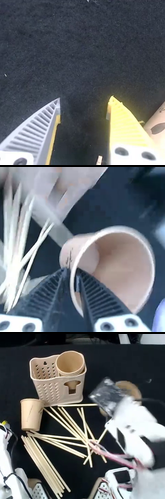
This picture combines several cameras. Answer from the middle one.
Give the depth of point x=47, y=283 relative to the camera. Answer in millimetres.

108 mm

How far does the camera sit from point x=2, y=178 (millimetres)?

292 mm

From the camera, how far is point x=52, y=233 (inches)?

13 in

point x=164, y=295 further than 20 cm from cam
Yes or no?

yes

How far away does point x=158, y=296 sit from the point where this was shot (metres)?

0.43 m

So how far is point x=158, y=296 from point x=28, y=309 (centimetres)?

42 cm

